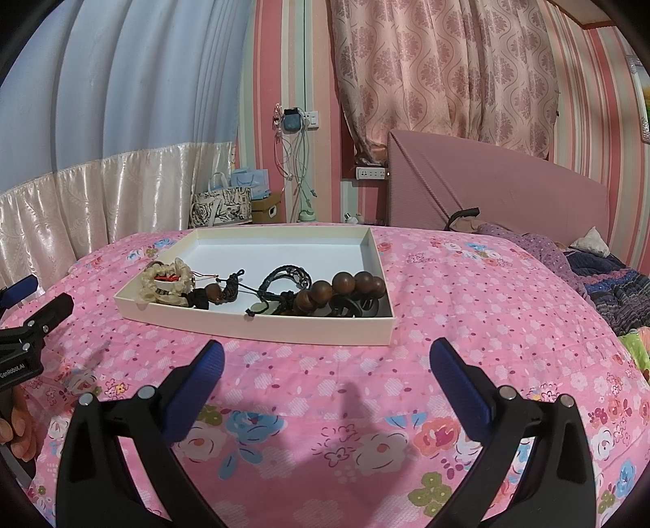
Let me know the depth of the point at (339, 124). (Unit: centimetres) 109.7 cm
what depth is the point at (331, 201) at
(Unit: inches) 50.2 in
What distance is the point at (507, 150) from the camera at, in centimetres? 101.8 cm
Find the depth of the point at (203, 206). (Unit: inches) 33.2 in
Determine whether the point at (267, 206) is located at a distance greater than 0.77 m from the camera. yep
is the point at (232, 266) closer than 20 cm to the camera nope
